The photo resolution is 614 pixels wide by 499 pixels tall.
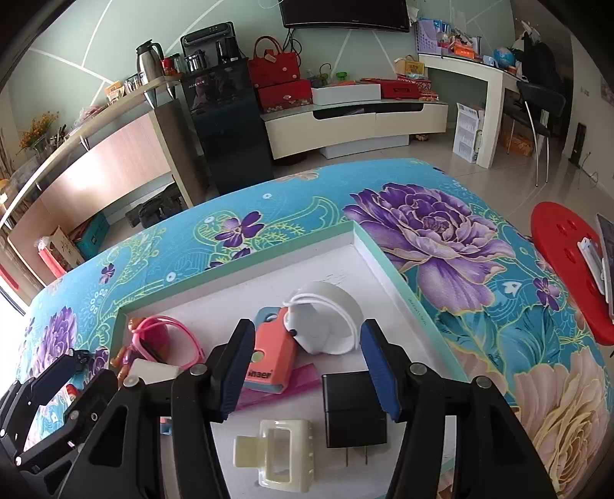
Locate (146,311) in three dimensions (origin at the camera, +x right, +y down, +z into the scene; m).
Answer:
(-0.184, 0.054, 0.221)

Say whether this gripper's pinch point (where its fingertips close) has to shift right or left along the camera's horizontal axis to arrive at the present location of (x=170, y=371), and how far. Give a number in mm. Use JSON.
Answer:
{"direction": "left", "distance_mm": 102}

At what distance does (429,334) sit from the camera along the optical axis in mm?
153

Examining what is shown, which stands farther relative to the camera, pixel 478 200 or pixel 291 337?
pixel 478 200

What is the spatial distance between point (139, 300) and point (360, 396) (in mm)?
238

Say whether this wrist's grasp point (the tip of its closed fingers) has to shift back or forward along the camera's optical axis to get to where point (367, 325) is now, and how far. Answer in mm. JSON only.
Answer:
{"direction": "back", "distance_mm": 25}

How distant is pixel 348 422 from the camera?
0.117 metres

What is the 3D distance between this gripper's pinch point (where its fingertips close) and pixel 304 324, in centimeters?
3.3

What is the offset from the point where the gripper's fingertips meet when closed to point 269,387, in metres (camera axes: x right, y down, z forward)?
(-0.026, 0.047, 0.013)

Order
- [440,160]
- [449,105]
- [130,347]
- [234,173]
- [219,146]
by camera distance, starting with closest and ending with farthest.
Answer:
[130,347] → [219,146] → [234,173] → [440,160] → [449,105]

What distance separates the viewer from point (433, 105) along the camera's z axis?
116.3cm

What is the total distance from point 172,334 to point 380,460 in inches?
8.69

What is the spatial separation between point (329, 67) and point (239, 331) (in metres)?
1.681

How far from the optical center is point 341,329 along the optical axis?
164 mm

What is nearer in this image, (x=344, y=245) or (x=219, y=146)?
(x=344, y=245)

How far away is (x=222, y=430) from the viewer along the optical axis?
0.469 feet

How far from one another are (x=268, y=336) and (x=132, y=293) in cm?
22.4

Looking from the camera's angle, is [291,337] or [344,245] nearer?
[291,337]

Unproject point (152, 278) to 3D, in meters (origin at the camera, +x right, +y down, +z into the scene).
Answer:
(-0.205, 0.019, 0.265)

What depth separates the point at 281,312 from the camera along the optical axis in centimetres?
18.5

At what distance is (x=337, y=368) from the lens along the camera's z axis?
16.7cm

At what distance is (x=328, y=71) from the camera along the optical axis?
1152mm

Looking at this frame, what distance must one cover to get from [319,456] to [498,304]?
0.206 meters

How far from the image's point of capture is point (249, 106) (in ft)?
2.994

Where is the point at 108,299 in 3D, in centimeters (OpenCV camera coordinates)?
(-28.8, 5.2, 25.2)

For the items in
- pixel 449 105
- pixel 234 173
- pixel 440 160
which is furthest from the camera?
pixel 449 105

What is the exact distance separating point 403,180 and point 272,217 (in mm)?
202
